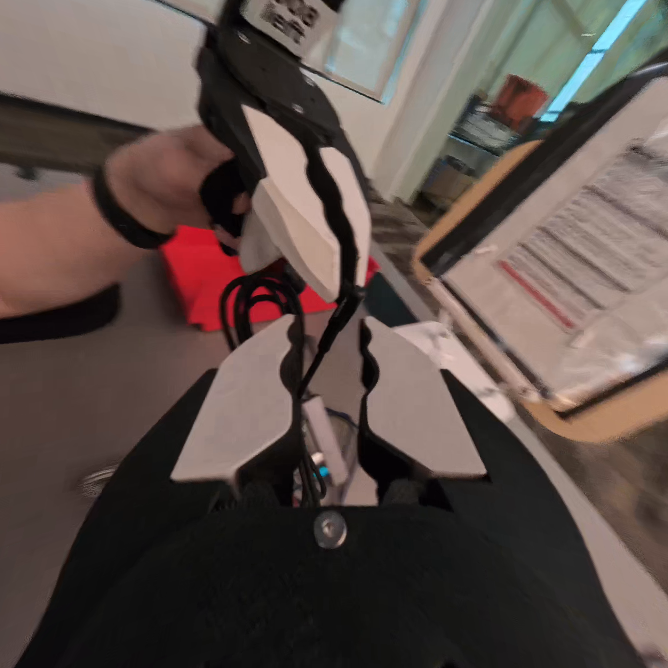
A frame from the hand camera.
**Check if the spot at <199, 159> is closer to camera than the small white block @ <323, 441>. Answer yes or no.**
Yes.

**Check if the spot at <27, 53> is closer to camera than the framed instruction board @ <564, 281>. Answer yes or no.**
No.

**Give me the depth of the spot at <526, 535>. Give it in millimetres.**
53

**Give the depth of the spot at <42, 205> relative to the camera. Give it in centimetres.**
23.2

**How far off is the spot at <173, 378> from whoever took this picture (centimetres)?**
33.3

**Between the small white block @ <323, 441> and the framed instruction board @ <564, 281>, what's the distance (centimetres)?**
33.6

